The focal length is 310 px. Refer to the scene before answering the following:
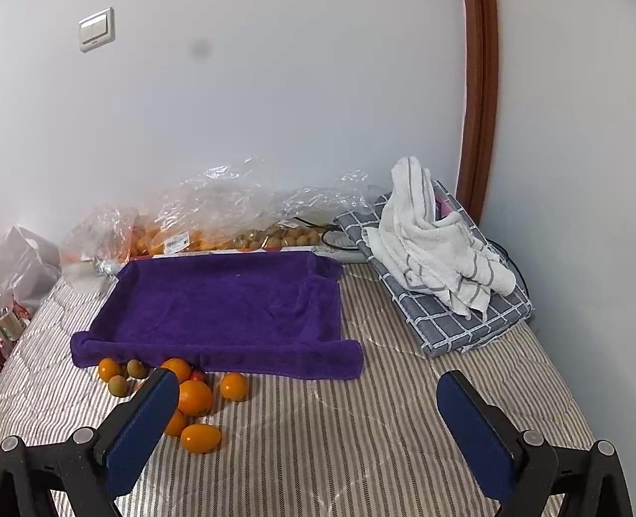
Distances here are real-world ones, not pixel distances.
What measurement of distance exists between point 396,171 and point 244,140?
0.30m

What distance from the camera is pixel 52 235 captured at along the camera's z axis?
590 mm

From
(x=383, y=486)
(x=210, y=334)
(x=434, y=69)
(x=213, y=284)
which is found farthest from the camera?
(x=434, y=69)

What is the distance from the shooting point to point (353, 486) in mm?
226

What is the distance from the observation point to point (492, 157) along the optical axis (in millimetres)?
573

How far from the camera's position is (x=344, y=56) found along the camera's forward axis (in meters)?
0.50

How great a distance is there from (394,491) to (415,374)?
0.15m

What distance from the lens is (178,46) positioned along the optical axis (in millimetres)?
444

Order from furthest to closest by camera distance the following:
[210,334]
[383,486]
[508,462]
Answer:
1. [210,334]
2. [383,486]
3. [508,462]

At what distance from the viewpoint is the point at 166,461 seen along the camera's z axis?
23.3 centimetres

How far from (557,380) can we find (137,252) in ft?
2.52

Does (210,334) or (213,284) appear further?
(213,284)

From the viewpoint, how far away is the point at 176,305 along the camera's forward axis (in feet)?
1.43

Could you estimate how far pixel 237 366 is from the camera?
1.110 ft

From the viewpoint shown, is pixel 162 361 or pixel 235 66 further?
pixel 235 66

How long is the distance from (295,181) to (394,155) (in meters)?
0.22

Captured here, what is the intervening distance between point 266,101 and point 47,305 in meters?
0.60

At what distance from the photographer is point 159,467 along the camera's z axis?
226 mm

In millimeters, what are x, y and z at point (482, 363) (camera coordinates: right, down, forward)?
(220, 134, 345)

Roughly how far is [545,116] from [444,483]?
576mm

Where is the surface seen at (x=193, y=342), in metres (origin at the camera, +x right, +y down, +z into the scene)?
(-0.168, 0.110, 0.375)

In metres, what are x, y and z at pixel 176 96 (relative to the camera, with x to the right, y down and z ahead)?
(-0.275, -0.328, 0.498)
